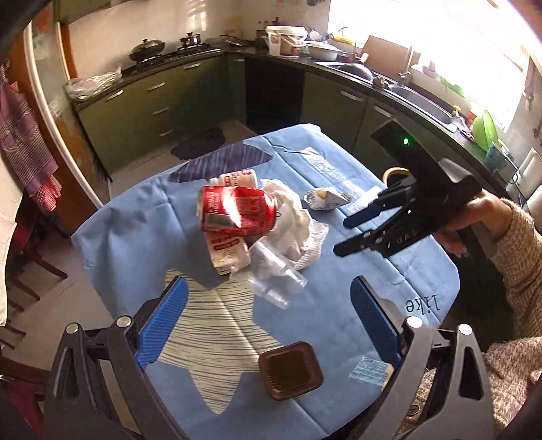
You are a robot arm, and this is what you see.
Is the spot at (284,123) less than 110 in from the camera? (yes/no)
Yes.
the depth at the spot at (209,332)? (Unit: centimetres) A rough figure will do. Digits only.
26
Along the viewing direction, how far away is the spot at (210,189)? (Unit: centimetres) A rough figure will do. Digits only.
28
